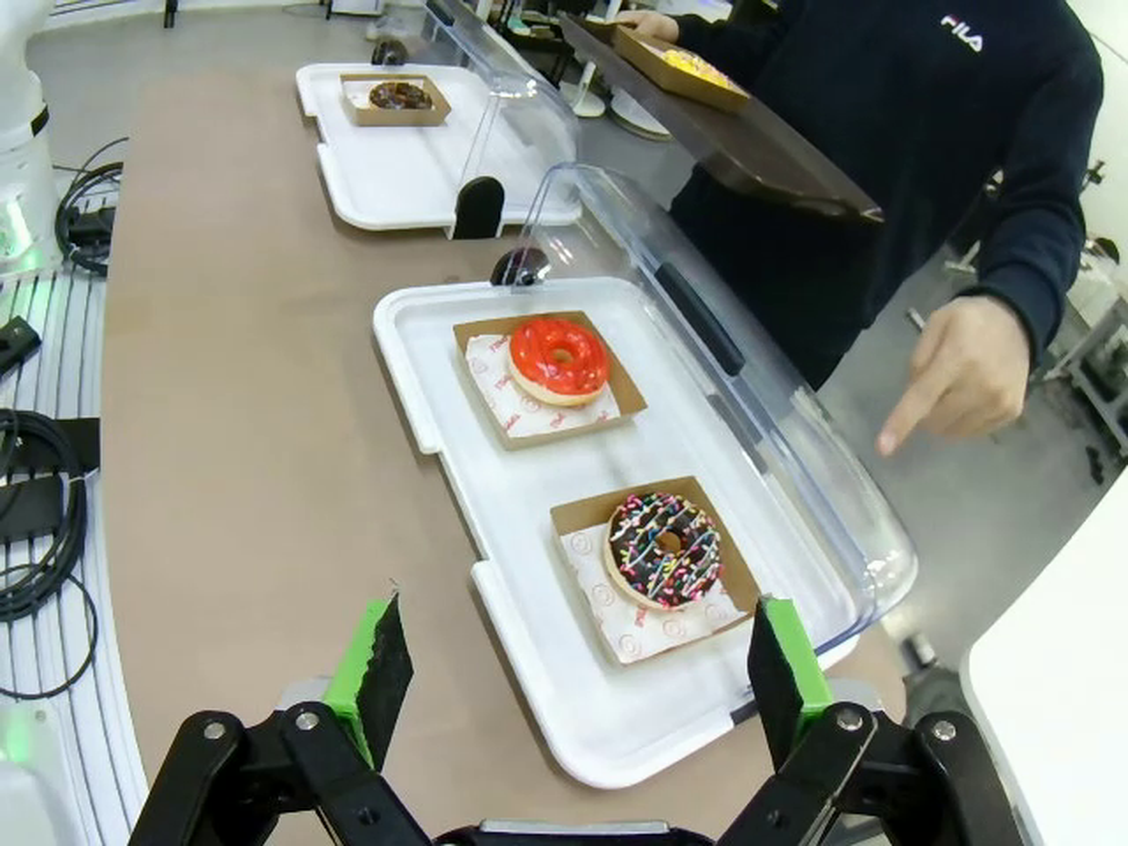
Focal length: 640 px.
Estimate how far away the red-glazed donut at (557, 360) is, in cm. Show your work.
Real size ≈ 8.9 cm
Edges: (510, 361), (607, 361)
Apparent size = 607 − 510 = 97 px
Distance = focal length × real size / apparent size = 640 × 8.9 / 97 = 58.7 cm
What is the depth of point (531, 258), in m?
0.597
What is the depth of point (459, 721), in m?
0.388
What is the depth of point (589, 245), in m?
0.751
